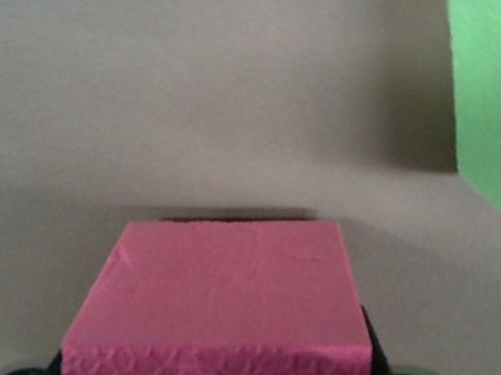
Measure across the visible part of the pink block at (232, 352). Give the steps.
True size: about 5.9 cm
Endpoints: (62, 352), (370, 352)
Size in the image = 370 - 62 = 308 px
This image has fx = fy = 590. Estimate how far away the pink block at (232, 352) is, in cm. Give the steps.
Depth = focal length * true size / size in the image = 590 * 5.9 / 308 = 11.3 cm
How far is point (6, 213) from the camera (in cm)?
18.1
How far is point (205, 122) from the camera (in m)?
0.172
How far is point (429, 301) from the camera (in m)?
0.184
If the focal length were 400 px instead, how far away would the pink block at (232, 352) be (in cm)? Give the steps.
Depth = focal length * true size / size in the image = 400 * 5.9 / 308 = 7.7 cm
